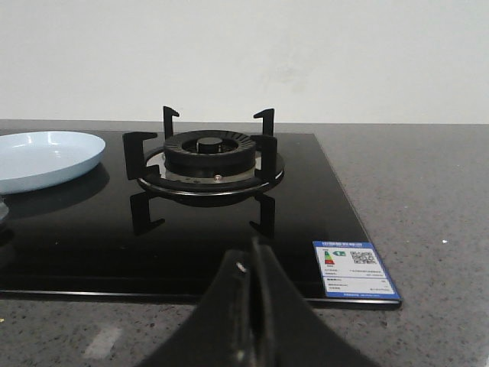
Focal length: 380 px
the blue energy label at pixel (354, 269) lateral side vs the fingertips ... Right
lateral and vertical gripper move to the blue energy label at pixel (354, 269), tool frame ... 7.5 cm right; 8.3 cm down
